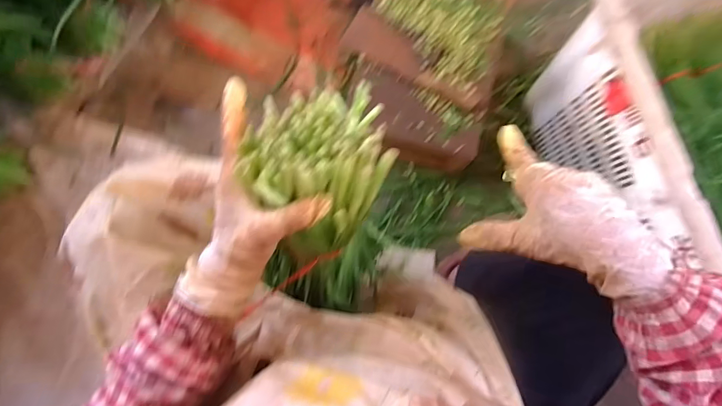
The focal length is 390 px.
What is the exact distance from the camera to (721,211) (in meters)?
0.60

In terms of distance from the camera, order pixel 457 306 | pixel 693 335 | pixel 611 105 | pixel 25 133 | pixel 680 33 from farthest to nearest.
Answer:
pixel 25 133, pixel 680 33, pixel 611 105, pixel 457 306, pixel 693 335

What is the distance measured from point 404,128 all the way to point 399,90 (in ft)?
0.26

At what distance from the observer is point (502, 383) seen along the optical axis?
43.2cm

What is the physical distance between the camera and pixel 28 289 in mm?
810

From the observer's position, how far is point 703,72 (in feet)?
2.39

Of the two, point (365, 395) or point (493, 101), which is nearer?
point (365, 395)

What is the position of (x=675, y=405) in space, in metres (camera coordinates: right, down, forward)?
(0.212, 0.136, 0.265)

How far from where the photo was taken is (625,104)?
565 millimetres

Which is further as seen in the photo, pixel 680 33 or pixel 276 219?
pixel 680 33

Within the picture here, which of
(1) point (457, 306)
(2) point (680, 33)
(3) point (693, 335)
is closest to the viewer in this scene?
(3) point (693, 335)

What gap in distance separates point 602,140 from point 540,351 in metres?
0.38

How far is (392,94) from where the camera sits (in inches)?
29.87

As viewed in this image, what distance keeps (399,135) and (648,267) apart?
525 mm

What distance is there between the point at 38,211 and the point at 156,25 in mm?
489

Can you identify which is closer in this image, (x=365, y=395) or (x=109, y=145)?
(x=365, y=395)

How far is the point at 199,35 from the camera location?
91.5 cm

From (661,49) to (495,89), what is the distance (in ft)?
1.03

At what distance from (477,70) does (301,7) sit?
1.492 ft

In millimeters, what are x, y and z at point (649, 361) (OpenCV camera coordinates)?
(194, 107, 265)

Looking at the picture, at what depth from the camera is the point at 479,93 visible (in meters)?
0.75

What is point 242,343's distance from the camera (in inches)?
16.42

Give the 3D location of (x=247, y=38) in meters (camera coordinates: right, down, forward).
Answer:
(-0.264, -0.382, 0.914)
